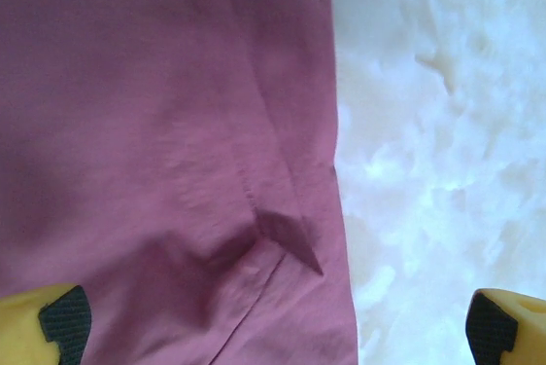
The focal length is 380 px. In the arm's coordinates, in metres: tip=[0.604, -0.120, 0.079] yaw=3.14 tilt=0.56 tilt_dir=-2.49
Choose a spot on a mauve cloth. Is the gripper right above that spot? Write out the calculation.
Mauve cloth: pixel (154, 111)
Going straight down, the gripper lands at: (211, 241)
Error right in the image ≈ -0.019 m
Error up in the image ≈ 0.048 m
Image right, in the arm's axes = (cos(yaw), sin(yaw)) = (cos(3.14), sin(3.14)) = (-1.000, 0.002)
Image up, in the arm's axes = (-sin(yaw), cos(yaw)) = (-0.002, -1.000)
Move = error right · image right + error up · image up = -0.019 · (-1.000, 0.002) + 0.048 · (-0.002, -1.000) = (0.019, -0.048) m
New position = tip + move = (0.604, -0.120) + (0.019, -0.048) = (0.623, -0.168) m
Distance to move = √(0.019² + (-0.048)²) = 0.052 m
Lined up (within 0.02 m)? 0.052 ≥ 0.02, so no
